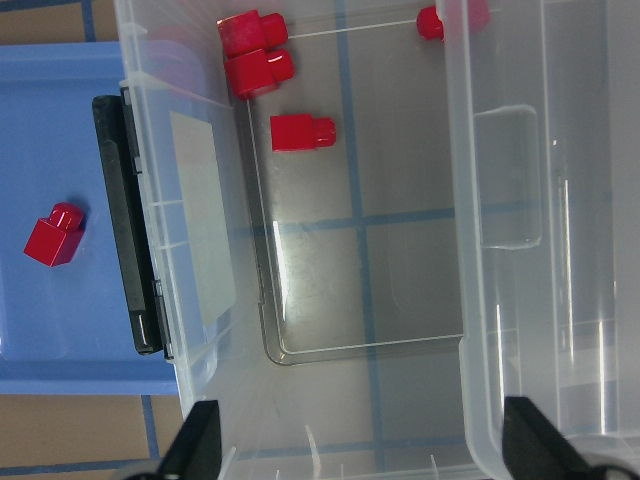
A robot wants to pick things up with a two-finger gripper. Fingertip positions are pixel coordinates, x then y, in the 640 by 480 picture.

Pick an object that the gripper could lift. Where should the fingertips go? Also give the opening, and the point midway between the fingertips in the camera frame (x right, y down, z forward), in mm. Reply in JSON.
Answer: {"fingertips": [[58, 274], [69, 190]], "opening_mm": 85, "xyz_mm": [-256, -9, 458]}

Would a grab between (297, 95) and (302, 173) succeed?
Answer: Yes

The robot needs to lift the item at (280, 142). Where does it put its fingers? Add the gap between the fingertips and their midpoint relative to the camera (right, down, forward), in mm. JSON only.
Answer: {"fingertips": [[302, 106], [307, 163]], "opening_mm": 53, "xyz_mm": [-16, -101, 437]}

